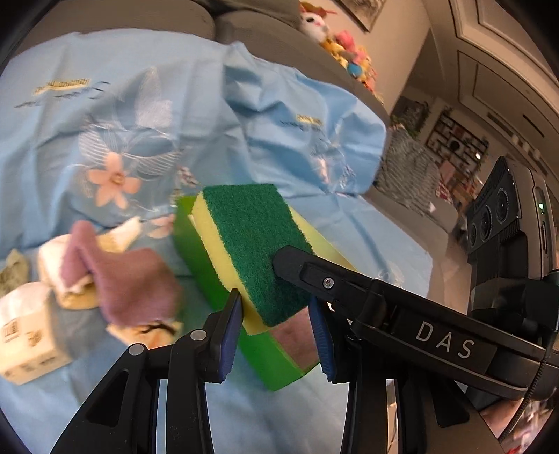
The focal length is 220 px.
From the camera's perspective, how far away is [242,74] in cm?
34.9

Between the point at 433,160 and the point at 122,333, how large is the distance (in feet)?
5.282

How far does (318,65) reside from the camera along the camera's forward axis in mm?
601

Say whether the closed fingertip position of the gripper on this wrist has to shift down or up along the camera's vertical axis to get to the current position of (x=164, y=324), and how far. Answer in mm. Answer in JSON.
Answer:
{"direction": "down", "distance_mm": 55}

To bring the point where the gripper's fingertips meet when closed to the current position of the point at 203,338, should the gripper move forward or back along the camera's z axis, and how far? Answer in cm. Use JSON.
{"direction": "back", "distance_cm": 6.0}

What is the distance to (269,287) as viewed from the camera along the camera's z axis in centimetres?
10.3

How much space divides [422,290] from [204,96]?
62.0cm

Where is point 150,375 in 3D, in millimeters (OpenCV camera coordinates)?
(-47, 50, 57)

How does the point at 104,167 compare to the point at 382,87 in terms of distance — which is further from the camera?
the point at 382,87

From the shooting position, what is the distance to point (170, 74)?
0.751 ft

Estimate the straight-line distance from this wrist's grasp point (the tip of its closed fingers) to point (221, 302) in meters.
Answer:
0.119

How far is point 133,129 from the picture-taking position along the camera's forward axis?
0.766 ft

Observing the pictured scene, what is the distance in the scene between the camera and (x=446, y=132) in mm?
3048

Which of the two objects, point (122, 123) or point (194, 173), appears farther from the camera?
point (194, 173)

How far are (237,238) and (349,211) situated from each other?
59.0cm

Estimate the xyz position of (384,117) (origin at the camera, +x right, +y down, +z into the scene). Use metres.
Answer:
(0.727, -0.830, 1.166)

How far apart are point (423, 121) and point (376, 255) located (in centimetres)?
462.9

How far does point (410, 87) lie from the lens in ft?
9.817

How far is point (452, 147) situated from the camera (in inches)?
121.58

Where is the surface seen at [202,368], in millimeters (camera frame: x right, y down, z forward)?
(-26, 44, 61)

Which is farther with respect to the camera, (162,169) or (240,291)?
(162,169)

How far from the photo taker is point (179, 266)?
28.1 centimetres

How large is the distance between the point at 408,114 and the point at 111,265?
493.9 cm

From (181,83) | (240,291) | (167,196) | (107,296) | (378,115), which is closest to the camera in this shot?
(240,291)

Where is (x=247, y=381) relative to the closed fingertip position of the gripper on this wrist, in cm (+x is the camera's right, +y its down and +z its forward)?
(-3.2, 11.8, 6.3)

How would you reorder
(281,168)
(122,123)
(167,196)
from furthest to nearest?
(281,168)
(167,196)
(122,123)

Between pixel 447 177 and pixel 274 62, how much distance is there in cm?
295.7
